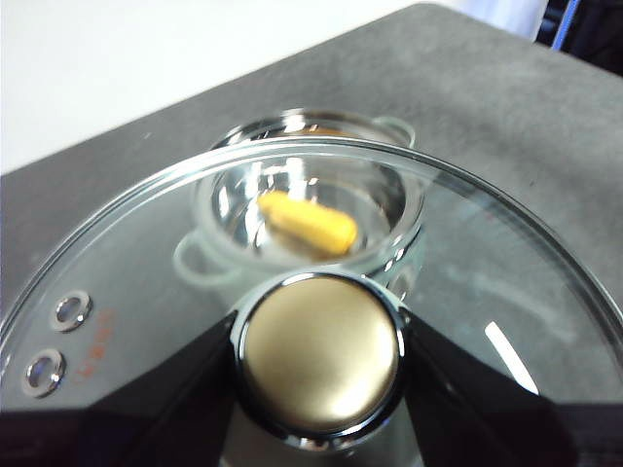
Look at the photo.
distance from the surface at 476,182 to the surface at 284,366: 5.6 inches
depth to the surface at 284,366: 3.9 inches
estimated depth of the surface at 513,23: 56.1 inches
